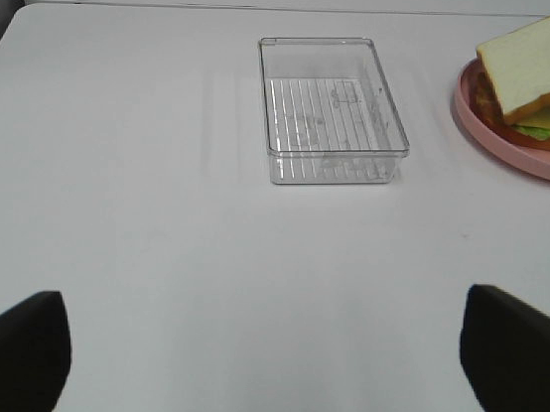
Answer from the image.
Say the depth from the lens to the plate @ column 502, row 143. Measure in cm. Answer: Depth: 49.9 centimeters.
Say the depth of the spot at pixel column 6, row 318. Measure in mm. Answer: Looks like 100 millimeters.
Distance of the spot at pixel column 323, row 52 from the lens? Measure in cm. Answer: That's 57.0 centimeters.
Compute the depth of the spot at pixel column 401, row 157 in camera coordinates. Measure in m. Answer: About 0.462 meters from the camera.
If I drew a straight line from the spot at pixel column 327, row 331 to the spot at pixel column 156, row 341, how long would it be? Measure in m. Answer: Around 0.131 meters.
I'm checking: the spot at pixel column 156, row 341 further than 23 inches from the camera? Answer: no
